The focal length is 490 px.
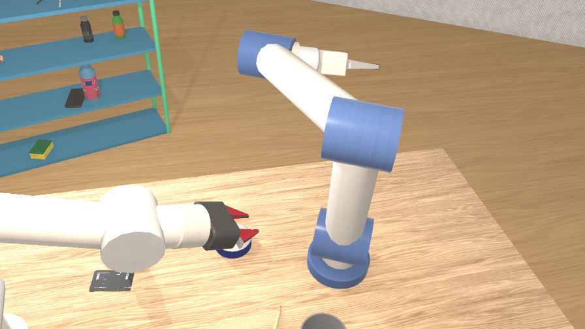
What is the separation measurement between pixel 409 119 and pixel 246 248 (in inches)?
74.15

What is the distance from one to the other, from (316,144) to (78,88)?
119.8 centimetres

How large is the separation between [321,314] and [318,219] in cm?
20.3

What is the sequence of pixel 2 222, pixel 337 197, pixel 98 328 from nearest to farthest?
pixel 2 222 → pixel 337 197 → pixel 98 328

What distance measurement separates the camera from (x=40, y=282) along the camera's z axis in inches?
41.30

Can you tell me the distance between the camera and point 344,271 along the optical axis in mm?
1077

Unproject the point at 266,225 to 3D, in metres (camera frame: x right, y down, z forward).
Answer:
(-0.065, 0.150, 1.209)

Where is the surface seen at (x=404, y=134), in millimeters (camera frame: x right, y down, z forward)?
(608, -165, 2676)

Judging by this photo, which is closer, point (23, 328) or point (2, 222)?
point (2, 222)

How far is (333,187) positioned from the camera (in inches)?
35.66

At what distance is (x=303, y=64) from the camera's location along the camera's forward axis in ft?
3.28

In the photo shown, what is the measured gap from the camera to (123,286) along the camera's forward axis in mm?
1054

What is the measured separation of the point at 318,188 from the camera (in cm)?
131.7

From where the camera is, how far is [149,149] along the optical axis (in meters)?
2.45

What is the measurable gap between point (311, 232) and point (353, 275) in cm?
17.4

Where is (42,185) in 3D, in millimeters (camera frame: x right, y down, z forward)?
(-1127, 96, 2220)

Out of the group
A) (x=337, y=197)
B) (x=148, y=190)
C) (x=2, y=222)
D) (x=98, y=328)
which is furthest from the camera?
(x=98, y=328)

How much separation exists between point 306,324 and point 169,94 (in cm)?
216.7

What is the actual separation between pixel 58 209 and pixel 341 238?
1.746ft

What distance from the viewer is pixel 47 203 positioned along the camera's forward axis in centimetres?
71.0

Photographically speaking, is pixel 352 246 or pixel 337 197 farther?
pixel 352 246

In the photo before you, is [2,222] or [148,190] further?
[148,190]

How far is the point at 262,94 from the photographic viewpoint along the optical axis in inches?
113.30
